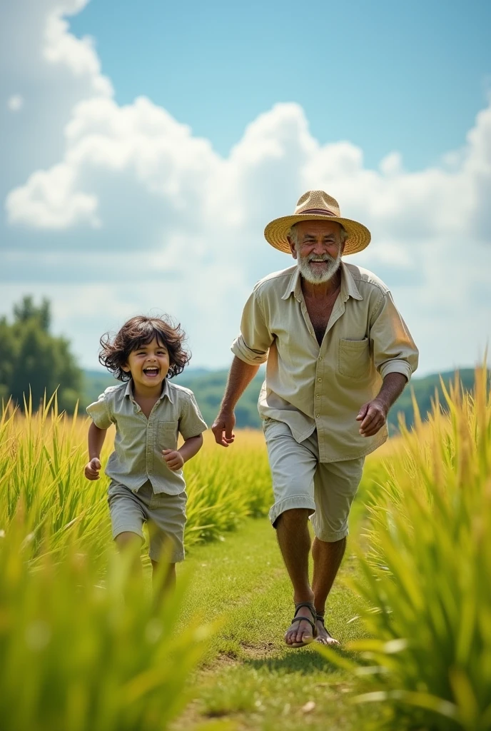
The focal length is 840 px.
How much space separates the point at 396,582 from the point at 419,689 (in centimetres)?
112

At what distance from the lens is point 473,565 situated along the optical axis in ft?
8.00

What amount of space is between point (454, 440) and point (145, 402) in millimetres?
1818

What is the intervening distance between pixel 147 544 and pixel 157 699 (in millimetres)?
4971

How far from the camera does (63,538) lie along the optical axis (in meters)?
5.15

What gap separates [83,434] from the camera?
720 centimetres

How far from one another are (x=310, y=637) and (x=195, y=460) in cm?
584

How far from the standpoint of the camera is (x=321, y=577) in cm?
545

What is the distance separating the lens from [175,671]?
90.0 inches

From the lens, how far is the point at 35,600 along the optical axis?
7.19 feet

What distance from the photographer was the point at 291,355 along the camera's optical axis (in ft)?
17.4

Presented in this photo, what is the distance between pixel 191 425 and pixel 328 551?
1243mm

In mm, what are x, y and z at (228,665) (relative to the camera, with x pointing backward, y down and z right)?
(-4391, 1562, -91)

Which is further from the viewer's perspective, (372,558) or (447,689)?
(372,558)

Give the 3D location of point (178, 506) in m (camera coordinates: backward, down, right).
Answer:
(-5.05, 0.84, -0.40)

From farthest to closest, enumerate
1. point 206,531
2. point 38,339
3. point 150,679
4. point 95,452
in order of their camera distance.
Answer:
point 38,339 > point 206,531 > point 95,452 > point 150,679

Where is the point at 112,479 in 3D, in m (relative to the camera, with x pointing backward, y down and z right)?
(-5.03, 0.68, -0.79)

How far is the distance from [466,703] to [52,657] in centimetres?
107

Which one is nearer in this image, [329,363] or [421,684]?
[421,684]

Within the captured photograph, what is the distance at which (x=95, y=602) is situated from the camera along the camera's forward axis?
2.25 m

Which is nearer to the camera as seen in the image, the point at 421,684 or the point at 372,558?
the point at 421,684

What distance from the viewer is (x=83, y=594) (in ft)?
7.52

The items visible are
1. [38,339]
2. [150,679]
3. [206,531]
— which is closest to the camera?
[150,679]
